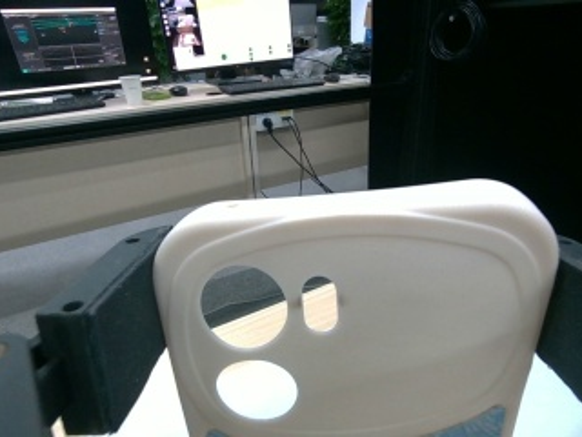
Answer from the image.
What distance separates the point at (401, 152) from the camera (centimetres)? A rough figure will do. 144
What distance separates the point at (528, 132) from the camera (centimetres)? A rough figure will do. 107
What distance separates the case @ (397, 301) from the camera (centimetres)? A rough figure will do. 8
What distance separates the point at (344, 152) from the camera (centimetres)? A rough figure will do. 189
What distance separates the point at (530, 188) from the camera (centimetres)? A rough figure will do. 111
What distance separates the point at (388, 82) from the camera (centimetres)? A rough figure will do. 130
